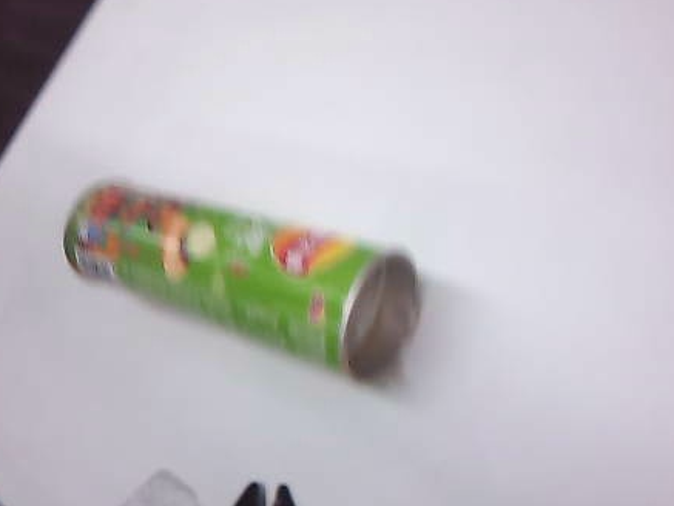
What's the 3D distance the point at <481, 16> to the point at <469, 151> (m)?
About 0.096 meters.
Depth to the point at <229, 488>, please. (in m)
Around 0.391 meters.
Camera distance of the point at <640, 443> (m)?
It's 0.308 meters away.
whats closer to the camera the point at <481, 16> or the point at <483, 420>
Pretty sure it's the point at <483, 420>.
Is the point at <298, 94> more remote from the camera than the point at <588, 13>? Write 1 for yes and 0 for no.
1
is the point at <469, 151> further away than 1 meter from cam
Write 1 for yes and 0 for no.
0
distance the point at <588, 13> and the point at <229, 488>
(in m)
Estimated: 0.334 meters.
